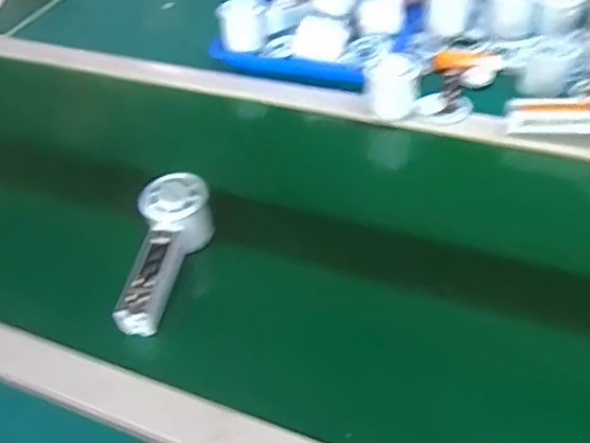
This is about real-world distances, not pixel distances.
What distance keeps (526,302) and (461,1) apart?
44.5cm

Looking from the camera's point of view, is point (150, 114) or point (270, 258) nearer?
point (270, 258)

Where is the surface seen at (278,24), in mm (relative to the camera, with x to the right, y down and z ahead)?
(-23, -260, 842)

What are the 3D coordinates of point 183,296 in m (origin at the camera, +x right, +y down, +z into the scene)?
(-0.109, 0.073, 0.617)

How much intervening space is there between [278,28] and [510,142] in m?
0.340

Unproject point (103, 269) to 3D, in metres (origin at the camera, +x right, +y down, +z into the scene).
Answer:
(-0.241, 0.061, 0.791)

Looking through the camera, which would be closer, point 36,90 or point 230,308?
point 230,308

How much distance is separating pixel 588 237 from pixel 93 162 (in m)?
0.962

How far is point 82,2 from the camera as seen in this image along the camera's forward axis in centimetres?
104.0

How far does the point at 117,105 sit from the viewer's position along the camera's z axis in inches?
46.86

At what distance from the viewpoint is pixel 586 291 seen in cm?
54.4

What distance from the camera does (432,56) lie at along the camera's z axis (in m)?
0.806

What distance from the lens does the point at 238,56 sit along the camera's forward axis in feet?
2.774

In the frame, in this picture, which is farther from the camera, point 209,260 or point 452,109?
point 452,109

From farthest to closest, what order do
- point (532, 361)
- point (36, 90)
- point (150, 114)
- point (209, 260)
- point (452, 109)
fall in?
point (150, 114) → point (36, 90) → point (452, 109) → point (209, 260) → point (532, 361)

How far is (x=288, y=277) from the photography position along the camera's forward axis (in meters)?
0.620

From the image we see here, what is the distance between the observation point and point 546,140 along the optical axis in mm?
691

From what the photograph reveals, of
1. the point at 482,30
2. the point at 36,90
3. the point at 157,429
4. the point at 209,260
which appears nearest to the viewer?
the point at 157,429

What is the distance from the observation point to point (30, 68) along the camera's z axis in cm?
108.3

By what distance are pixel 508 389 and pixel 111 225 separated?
513 mm

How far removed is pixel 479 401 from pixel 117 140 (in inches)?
37.21

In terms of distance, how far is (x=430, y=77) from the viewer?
2.550ft

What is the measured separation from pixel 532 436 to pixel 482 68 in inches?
17.37
